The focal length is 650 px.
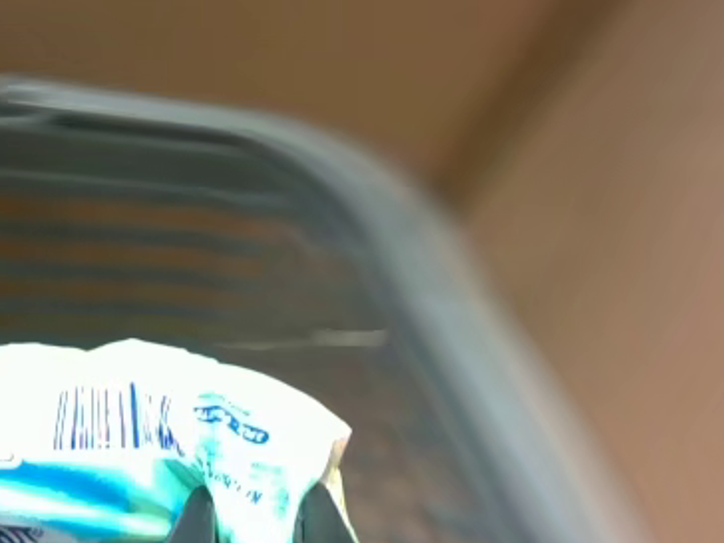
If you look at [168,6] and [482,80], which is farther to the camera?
[482,80]

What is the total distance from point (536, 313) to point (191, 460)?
541 mm

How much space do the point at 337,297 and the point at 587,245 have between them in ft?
1.09

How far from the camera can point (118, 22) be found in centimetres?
35.6

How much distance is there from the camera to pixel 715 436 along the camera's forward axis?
508 mm

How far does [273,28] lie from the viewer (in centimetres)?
40.0

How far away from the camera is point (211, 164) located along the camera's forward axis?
0.27 metres

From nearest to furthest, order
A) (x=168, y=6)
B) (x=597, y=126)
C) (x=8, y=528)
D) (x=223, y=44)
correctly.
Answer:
(x=8, y=528), (x=168, y=6), (x=223, y=44), (x=597, y=126)

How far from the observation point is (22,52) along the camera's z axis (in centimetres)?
34.5

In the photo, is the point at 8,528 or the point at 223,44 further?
the point at 223,44

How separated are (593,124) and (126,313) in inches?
15.63

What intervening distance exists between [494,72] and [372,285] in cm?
30.1

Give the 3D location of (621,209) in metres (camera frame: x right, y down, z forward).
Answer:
(0.199, -0.047, 0.539)

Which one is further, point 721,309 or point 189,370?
point 721,309

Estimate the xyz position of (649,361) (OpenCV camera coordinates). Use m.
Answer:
(0.220, 0.070, 0.538)

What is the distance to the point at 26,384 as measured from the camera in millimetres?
91

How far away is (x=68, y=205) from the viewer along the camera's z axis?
262mm

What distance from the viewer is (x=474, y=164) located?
57.6cm

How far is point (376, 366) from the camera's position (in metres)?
0.27

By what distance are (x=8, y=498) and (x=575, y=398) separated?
55.3cm

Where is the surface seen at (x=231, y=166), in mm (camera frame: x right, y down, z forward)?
(-57, -46, 277)

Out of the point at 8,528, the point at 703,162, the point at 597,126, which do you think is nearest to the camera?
the point at 8,528

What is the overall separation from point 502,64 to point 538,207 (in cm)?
13.3
